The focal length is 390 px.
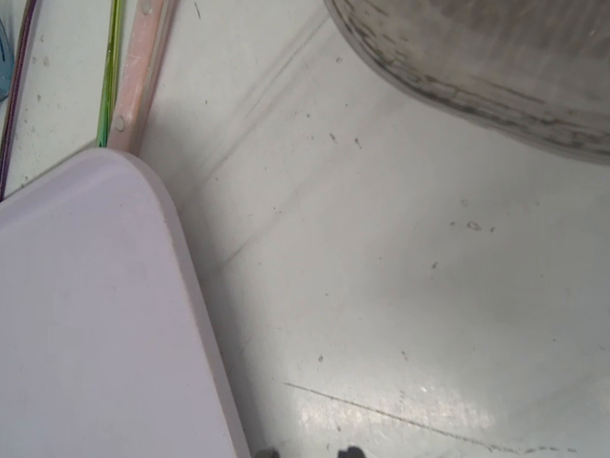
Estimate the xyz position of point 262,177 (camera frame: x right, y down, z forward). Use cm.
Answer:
(-1.6, -1.8, 15.2)

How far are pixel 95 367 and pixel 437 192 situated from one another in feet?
0.616

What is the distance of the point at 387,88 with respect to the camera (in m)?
0.128

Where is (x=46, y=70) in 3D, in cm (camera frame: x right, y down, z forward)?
(-13.4, -7.7, 21.1)

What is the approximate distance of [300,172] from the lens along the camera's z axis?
144mm

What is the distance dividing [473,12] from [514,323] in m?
0.085

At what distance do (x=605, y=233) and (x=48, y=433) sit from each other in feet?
0.940

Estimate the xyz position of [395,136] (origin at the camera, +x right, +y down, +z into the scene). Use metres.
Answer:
(0.030, -0.028, 0.128)

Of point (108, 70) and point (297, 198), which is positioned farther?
point (108, 70)

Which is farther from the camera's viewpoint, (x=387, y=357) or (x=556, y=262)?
(x=387, y=357)

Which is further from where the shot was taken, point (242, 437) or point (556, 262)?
point (242, 437)

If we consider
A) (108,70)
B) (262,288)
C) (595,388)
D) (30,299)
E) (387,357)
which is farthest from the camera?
(30,299)

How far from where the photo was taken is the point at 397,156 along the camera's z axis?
0.128 m

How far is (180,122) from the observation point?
16.9 cm

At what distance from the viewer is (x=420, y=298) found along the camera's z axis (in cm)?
12.8

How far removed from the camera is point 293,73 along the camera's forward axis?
143 mm

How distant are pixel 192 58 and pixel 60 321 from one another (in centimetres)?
15.1

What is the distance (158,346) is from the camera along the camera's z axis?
0.592ft

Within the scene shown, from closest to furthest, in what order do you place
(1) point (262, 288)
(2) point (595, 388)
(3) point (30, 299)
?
1. (2) point (595, 388)
2. (1) point (262, 288)
3. (3) point (30, 299)

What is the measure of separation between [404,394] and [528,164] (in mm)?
80

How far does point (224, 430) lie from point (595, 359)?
0.430 feet

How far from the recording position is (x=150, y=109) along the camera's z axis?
17.6 cm

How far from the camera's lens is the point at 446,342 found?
12.6 cm
